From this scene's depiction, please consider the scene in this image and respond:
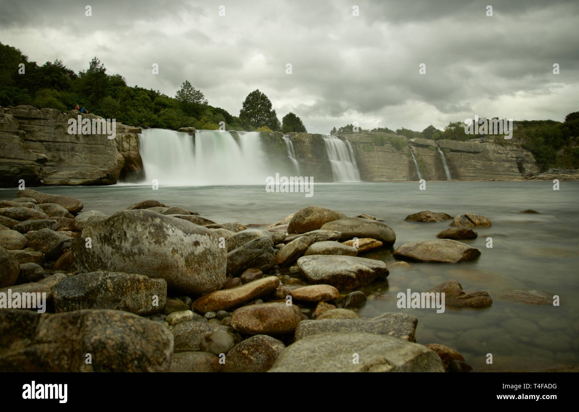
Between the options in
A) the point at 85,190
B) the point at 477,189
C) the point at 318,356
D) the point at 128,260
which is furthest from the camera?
the point at 477,189

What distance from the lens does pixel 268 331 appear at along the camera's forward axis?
3555mm

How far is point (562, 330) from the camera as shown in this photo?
3.75 meters

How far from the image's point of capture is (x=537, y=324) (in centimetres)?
389

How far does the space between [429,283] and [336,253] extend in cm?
174

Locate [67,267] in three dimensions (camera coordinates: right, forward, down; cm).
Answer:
(-369, 532, 102)

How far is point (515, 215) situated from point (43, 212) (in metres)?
17.7

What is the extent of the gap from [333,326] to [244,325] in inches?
38.9

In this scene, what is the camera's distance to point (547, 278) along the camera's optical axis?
5621mm

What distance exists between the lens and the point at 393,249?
24.8 feet

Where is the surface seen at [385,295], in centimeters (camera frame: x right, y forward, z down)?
(147, 488, 136)

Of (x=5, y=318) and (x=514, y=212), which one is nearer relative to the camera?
(x=5, y=318)

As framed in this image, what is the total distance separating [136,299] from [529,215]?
15772 millimetres

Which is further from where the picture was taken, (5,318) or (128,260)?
(128,260)

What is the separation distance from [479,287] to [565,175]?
91951mm

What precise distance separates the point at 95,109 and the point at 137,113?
24.3 feet

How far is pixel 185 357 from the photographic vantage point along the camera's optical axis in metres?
3.05

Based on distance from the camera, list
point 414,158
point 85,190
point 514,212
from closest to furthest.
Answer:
1. point 514,212
2. point 85,190
3. point 414,158

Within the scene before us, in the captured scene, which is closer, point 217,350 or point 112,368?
point 112,368

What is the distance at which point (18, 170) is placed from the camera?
2970 cm

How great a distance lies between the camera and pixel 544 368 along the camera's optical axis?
3092mm

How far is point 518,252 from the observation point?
745 cm
